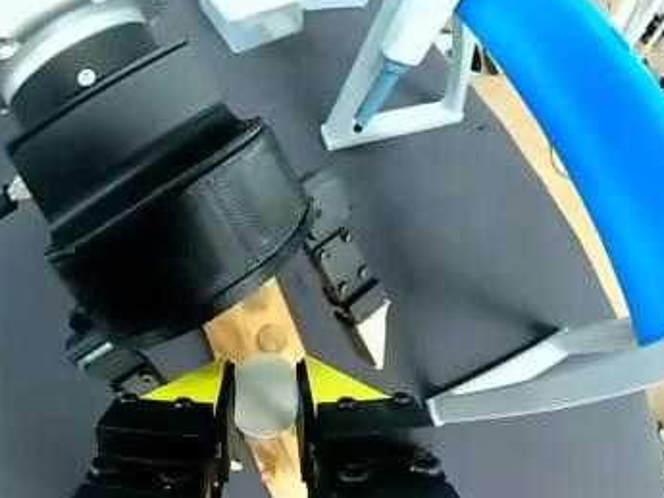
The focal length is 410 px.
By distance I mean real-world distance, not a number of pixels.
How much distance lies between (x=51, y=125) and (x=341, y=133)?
31.0cm

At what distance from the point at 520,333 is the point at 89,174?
378mm

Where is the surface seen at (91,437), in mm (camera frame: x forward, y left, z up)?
(290, 206, -177)

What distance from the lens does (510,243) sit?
1.283 ft

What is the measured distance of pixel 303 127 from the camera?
41.6 cm

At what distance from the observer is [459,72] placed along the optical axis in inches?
14.06

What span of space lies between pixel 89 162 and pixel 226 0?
396 mm

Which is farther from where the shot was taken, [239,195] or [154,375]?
[154,375]

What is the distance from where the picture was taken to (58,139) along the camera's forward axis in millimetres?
95

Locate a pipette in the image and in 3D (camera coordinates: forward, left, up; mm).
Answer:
(414, 16), at (213, -55, 137)

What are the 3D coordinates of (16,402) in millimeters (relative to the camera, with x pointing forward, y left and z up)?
(285, 295, -161)

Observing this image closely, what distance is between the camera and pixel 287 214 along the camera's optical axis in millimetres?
88

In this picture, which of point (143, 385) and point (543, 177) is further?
point (543, 177)

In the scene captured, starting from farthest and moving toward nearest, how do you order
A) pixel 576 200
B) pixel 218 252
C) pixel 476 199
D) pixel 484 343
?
pixel 576 200
pixel 476 199
pixel 484 343
pixel 218 252

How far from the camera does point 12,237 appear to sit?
13.37 inches

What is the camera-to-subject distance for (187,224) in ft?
0.240

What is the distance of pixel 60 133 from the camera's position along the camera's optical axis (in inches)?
3.73

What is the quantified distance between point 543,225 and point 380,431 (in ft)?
1.294
